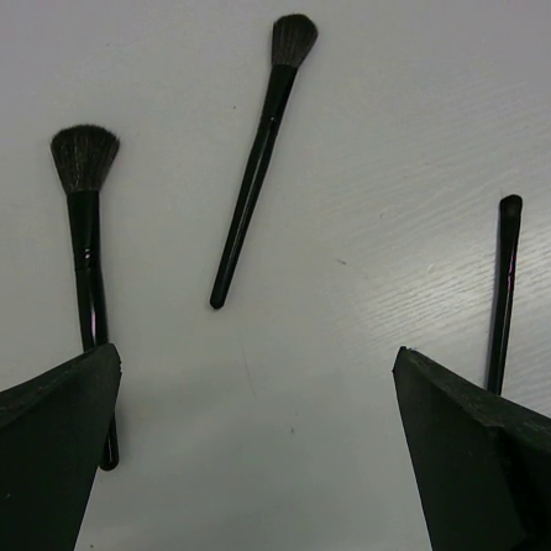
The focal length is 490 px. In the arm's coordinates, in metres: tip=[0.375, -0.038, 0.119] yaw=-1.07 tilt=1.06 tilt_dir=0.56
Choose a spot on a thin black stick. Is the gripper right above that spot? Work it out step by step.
Thin black stick: pixel (505, 284)
Spot straight below the gripper: (287, 370)
Offset right in the picture ≈ 0.115 m
Offset up in the picture ≈ 0.041 m
Picture right, in the arm's axes = (cos(yaw), sin(yaw)) = (cos(-1.07), sin(-1.07)) = (0.480, -0.877)
Picture up, in the arm's axes = (-sin(yaw), cos(yaw)) = (0.877, 0.480)
Move = offset right × picture right + offset up × picture up = 0.115 × (0.480, -0.877) + 0.041 × (0.877, 0.480) = (0.091, -0.081) m
Goal = tip + move = (0.375, -0.038) + (0.091, -0.081) = (0.466, -0.119) m
Length of the move = √(0.091² + (-0.081)²) = 0.122 m
Lined up (within 0.02 m)? 0.122 ≥ 0.02, so no
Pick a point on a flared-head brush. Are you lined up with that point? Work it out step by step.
Flared-head brush: pixel (84, 162)
Spot straight below the gripper: (287, 370)
Offset right in the picture ≈ -0.109 m
Offset up in the picture ≈ 0.115 m
Picture right, in the arm's axes = (cos(yaw), sin(yaw)) = (cos(-1.07), sin(-1.07)) = (0.480, -0.877)
Picture up, in the arm's axes = (-sin(yaw), cos(yaw)) = (0.877, 0.480)
Move = offset right × picture right + offset up × picture up = -0.109 × (0.480, -0.877) + 0.115 × (0.877, 0.480) = (0.049, 0.151) m
Goal = tip + move = (0.375, -0.038) + (0.049, 0.151) = (0.424, 0.113) m
Length of the move = √(0.049² + 0.151²) = 0.159 m
Lined up (within 0.02 m)? 0.159 ≥ 0.02, so no
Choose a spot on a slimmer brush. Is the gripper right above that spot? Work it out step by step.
Slimmer brush: pixel (253, 173)
Spot straight below the gripper: (287, 370)
Offset right in the picture ≈ -0.015 m
Offset up in the picture ≈ 0.106 m
Picture right, in the arm's axes = (cos(yaw), sin(yaw)) = (cos(-1.07), sin(-1.07)) = (0.480, -0.877)
Picture up, in the arm's axes = (-sin(yaw), cos(yaw)) = (0.877, 0.480)
Move = offset right × picture right + offset up × picture up = -0.015 × (0.480, -0.877) + 0.106 × (0.877, 0.480) = (0.086, 0.064) m
Goal = tip + move = (0.375, -0.038) + (0.086, 0.064) = (0.461, 0.026) m
Length of the move = √(0.086² + 0.064²) = 0.107 m
Lined up (within 0.02 m)? 0.107 ≥ 0.02, so no
